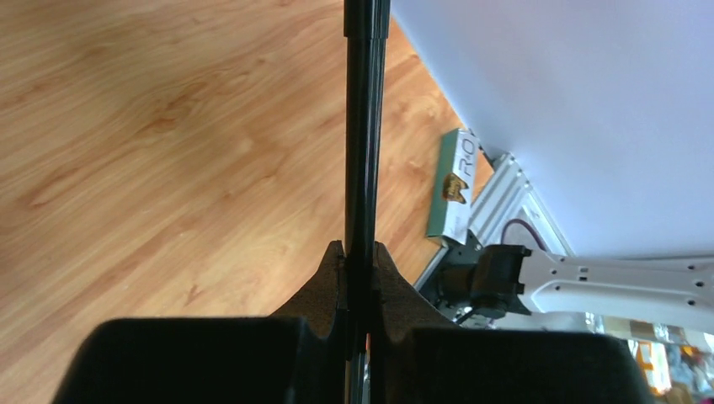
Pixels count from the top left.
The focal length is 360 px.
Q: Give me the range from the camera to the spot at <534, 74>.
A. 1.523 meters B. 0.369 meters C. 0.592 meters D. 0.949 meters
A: C
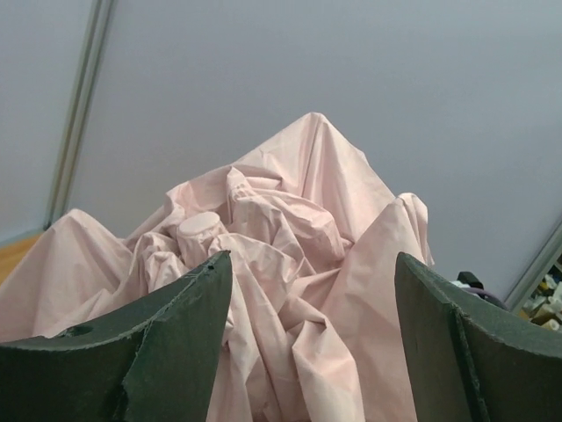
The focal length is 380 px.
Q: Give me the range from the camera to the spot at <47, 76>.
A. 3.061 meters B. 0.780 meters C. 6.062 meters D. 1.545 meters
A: B
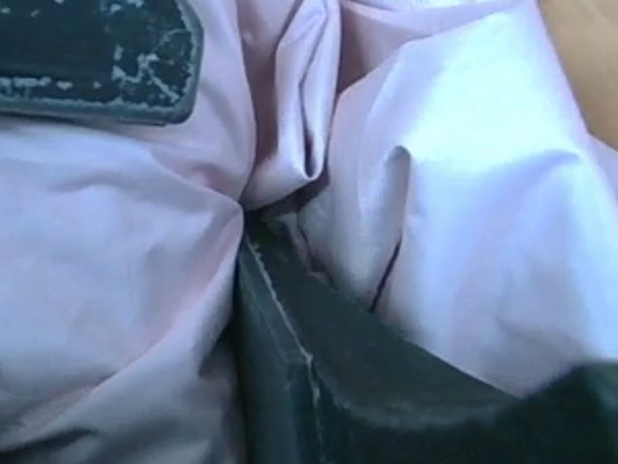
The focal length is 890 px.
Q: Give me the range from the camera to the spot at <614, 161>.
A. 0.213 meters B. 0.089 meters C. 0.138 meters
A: C
